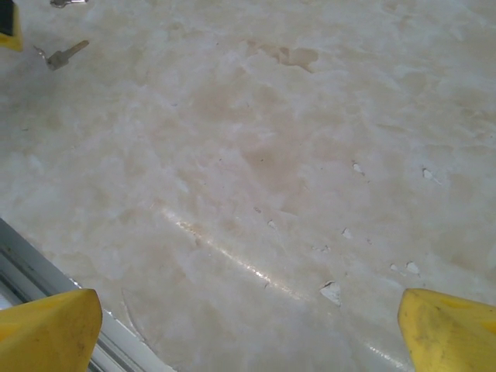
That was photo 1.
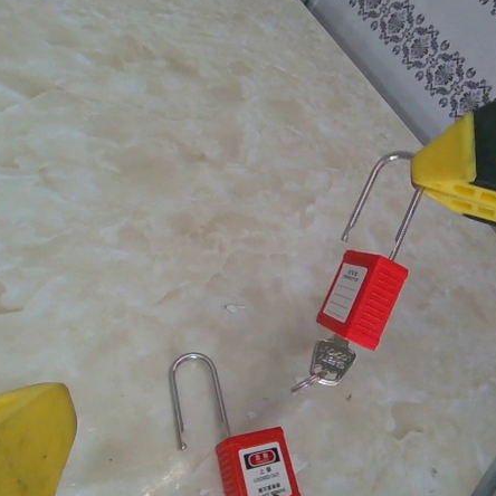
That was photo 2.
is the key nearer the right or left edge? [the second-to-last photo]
left
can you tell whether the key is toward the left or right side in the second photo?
right
